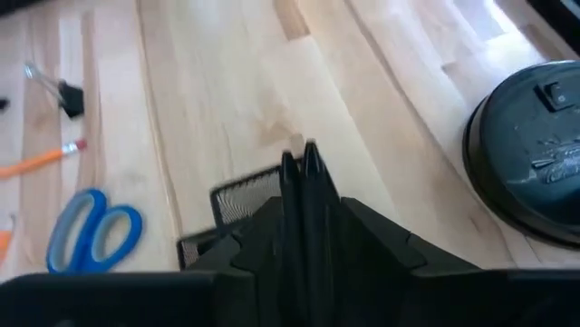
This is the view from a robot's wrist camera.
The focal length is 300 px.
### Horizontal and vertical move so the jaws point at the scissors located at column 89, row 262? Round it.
17 centimetres to the left, 10 centimetres down

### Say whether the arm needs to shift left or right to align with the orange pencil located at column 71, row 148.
left

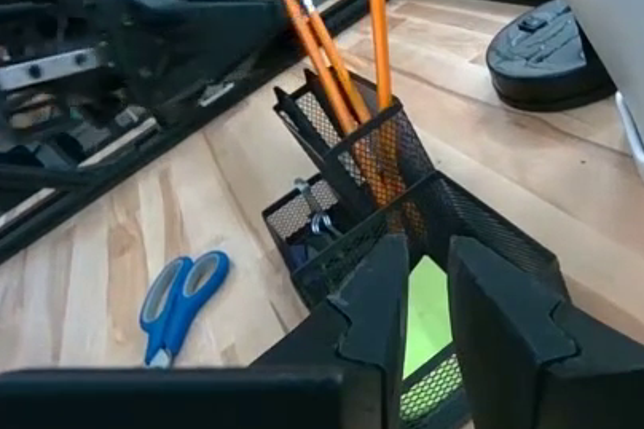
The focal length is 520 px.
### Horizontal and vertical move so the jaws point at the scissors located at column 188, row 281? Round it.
17 centimetres to the left, 17 centimetres down

